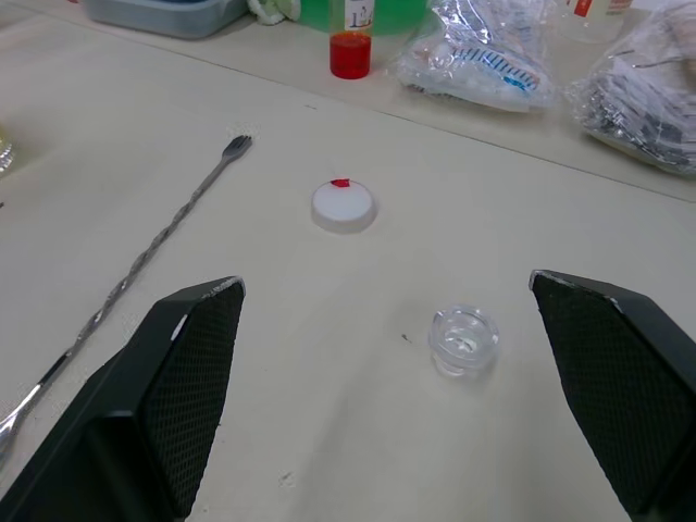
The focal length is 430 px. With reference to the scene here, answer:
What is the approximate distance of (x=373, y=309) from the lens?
0.690 feet

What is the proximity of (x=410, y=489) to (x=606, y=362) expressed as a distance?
0.347ft

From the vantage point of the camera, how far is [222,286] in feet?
0.29

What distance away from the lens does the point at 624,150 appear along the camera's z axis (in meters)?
0.30

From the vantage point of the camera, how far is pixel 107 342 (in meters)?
0.19

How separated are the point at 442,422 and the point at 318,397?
0.169 feet

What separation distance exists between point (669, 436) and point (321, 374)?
14.1cm

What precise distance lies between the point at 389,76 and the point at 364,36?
4.0 centimetres

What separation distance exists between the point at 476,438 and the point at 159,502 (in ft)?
0.43

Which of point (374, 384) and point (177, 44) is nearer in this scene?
point (374, 384)

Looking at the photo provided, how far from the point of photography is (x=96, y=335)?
0.19m

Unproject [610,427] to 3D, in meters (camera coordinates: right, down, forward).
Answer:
(0.045, 0.029, 0.072)

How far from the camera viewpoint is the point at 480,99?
1.068 ft

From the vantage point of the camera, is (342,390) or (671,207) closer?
(342,390)

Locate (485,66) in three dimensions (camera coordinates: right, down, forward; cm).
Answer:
(10.3, -14.5, 31.8)

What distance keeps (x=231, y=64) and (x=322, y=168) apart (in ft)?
0.60

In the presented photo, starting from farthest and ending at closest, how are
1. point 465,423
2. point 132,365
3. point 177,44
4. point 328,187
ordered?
1. point 177,44
2. point 328,187
3. point 465,423
4. point 132,365

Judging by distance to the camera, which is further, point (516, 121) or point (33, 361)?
point (516, 121)

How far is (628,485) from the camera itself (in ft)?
0.22

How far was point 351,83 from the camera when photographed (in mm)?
372

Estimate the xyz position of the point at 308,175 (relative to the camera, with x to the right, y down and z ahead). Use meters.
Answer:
(-0.027, -0.056, 0.282)

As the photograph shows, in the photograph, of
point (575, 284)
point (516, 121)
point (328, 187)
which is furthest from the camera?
point (516, 121)

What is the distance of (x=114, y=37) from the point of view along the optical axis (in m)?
0.43
